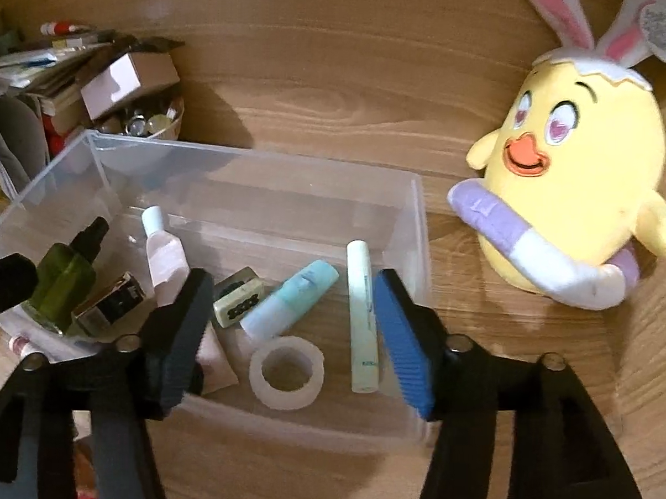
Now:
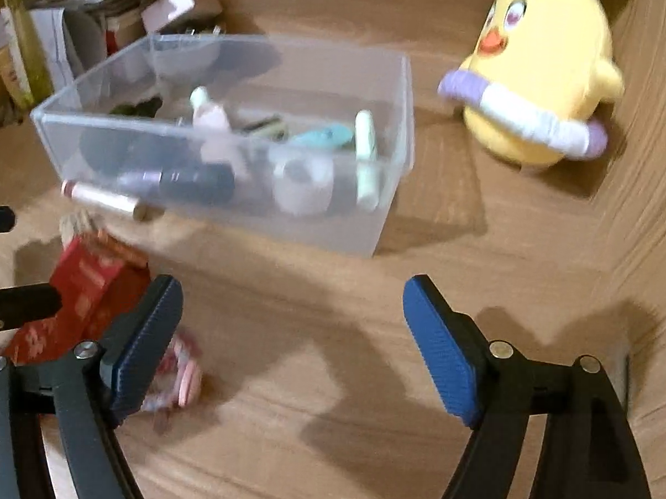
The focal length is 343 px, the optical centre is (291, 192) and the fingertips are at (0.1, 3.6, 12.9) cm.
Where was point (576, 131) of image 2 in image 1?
[612, 287]
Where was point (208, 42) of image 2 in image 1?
[160, 144]
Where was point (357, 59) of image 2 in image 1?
[354, 172]
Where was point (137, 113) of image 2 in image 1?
[79, 252]
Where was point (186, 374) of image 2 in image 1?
out of view
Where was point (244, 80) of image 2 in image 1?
[207, 171]
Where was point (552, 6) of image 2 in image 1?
[607, 115]
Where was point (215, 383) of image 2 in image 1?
out of view
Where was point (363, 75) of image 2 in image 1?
[361, 187]
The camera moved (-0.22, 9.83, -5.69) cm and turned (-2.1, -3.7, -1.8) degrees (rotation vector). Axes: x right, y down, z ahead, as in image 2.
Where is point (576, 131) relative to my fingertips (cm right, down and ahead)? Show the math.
Same point in image 1: (612, 287)
Lens distortion: too large to triangulate
Depth by eye ≈ 17.4 cm
Right of the camera ≈ 19.8 cm
Down from the camera ≈ -4.3 cm
Offset = (right, down, depth) - fingertips = (19.8, -4.3, 17.4) - (0.1, 3.6, 12.9) = (19.7, -7.9, 4.5) cm
Between the fingers? no
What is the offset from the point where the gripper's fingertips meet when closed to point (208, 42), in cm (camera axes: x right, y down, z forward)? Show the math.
Same point in image 1: (160, 144)
Lens distortion: too large to triangulate
Depth by eye ≈ 29.5 cm
Right of the camera ≈ -7.9 cm
Down from the camera ≈ -14.2 cm
Offset = (right, down, depth) - fingertips = (-7.9, -14.2, 29.5) - (0.1, 3.6, 12.9) = (-8.0, -17.8, 16.6) cm
Between the fingers? no
